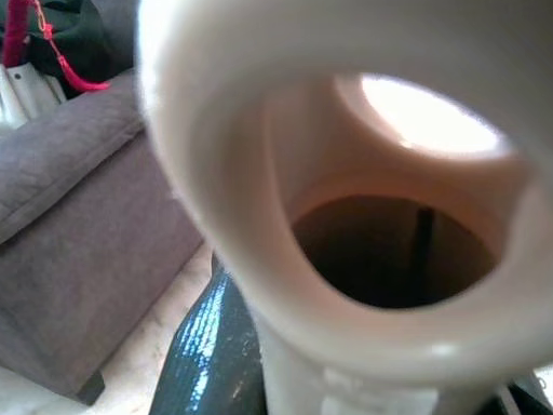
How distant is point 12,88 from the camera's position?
2.850 feet

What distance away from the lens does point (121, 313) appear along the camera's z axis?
89.9 centimetres

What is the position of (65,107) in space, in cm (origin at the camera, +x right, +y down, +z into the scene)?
(-37.6, -17.8, 79.3)

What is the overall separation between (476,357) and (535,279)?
0.039 ft

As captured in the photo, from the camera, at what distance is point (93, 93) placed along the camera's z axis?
33.13 inches

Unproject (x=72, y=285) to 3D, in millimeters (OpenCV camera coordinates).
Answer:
(-343, 132, 750)

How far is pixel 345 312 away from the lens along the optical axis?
4.7 centimetres

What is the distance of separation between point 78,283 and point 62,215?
131 mm

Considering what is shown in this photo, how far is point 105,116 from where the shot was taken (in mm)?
793

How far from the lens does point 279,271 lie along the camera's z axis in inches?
1.94

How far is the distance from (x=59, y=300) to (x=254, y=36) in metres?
0.79

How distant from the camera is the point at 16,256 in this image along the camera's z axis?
64.7cm

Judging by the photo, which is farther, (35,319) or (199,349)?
(35,319)

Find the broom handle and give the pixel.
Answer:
(380, 166)

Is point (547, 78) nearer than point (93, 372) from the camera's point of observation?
Yes

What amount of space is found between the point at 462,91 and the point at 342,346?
0.03m

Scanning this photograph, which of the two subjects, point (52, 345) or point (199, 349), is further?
point (52, 345)

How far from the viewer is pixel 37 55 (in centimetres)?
84.6
